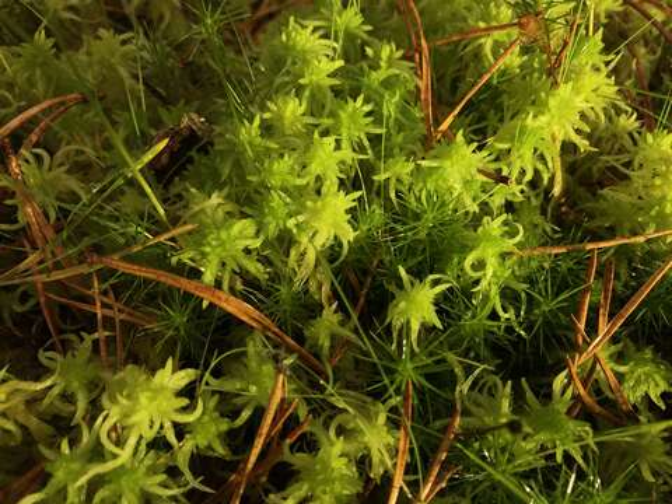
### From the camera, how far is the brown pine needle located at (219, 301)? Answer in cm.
roughly 18.0 centimeters

